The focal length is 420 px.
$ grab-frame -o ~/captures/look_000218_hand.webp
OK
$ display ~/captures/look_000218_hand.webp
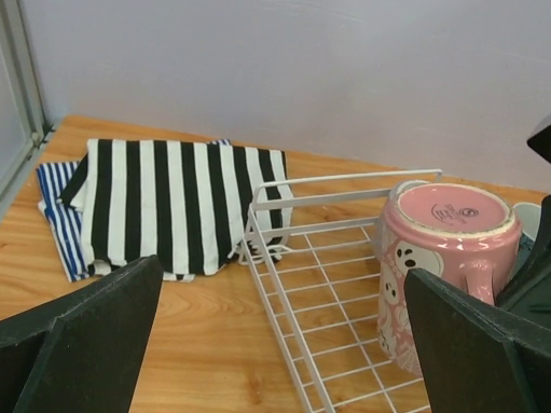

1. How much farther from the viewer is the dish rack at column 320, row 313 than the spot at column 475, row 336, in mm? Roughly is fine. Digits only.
419
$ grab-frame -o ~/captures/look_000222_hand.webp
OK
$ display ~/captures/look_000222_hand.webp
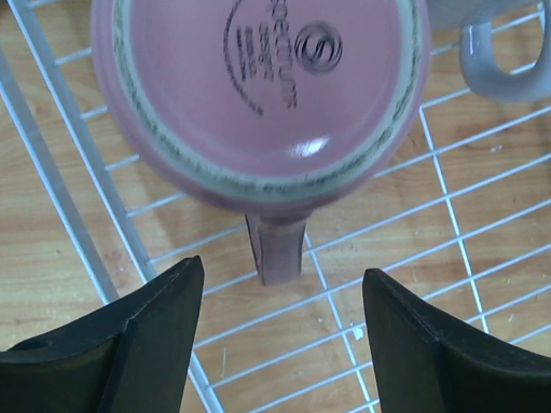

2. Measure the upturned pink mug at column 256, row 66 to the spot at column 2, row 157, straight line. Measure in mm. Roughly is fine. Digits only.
208
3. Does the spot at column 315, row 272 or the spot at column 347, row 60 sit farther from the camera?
spot at column 315, row 272
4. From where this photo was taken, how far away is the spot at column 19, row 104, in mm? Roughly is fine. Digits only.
150
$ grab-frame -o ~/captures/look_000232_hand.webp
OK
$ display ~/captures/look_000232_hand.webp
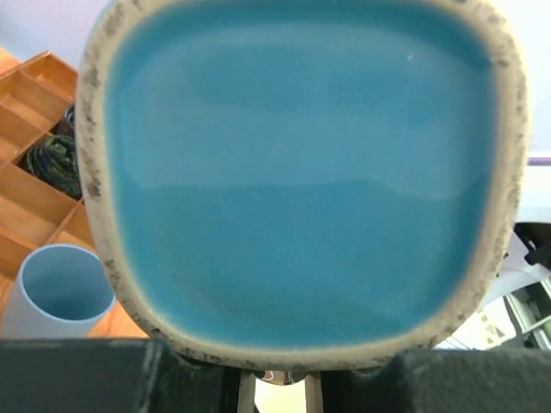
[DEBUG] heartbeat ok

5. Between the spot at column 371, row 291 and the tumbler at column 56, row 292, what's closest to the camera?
spot at column 371, row 291
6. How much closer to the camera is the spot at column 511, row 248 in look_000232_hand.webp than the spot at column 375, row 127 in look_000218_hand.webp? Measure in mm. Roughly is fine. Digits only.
248
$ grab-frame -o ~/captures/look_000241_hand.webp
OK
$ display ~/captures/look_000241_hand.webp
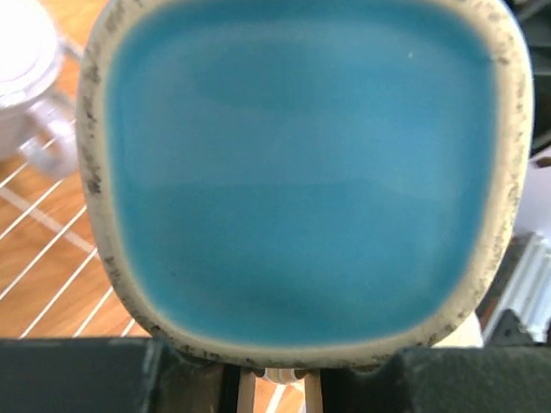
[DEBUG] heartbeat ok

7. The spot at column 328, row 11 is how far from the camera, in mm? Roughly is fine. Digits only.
55
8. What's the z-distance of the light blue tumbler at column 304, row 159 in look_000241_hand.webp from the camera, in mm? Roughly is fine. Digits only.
62
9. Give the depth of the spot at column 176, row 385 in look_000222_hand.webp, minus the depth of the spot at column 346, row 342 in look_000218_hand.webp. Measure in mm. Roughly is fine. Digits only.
-377
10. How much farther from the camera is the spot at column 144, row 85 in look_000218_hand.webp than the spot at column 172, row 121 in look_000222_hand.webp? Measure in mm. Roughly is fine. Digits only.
550
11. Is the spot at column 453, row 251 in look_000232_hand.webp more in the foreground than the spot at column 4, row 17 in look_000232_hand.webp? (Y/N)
Y
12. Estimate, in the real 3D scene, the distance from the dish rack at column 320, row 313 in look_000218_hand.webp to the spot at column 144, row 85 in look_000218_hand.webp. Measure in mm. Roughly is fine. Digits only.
429
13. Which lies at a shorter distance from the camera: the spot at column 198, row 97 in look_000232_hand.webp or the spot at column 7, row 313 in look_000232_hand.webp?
spot at column 198, row 97 in look_000232_hand.webp
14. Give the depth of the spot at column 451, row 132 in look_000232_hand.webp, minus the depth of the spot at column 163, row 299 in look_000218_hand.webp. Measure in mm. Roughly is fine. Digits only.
-423
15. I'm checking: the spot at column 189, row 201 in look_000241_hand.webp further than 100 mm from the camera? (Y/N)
N
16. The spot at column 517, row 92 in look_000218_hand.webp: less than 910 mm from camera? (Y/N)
Y
